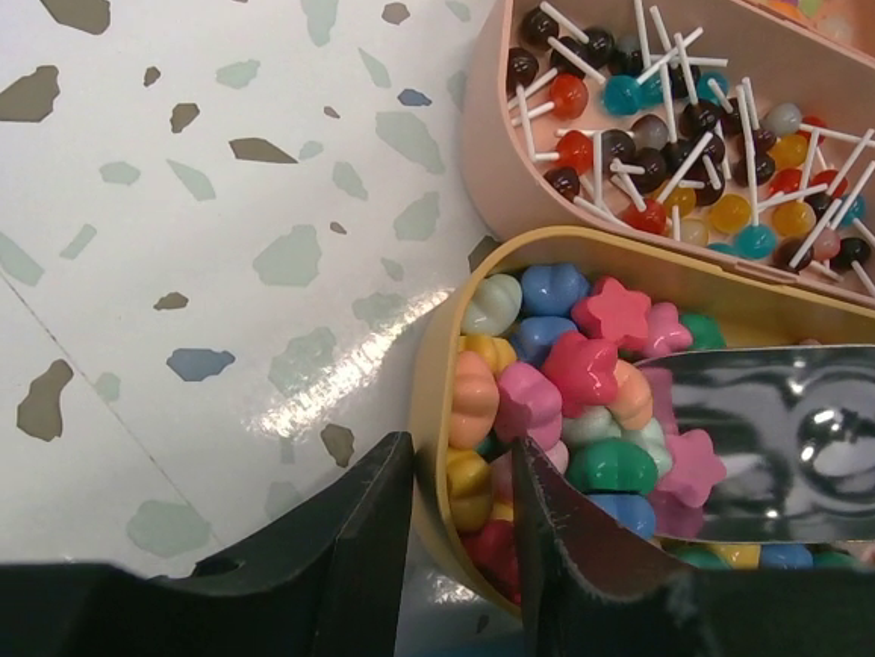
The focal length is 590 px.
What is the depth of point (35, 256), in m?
0.147
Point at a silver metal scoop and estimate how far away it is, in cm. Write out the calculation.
Location: (842, 439)
Edges: (802, 348), (811, 543)
Size in the image = sqrt((811 - 802)**2 + (543 - 348)**2) = 195 px
Actual size ~ 5.9 cm
Distance from the camera = focal length * actual size / size in the image = 590 * 5.9 / 195 = 17.9 cm
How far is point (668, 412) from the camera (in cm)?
18.0
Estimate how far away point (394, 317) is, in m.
0.180
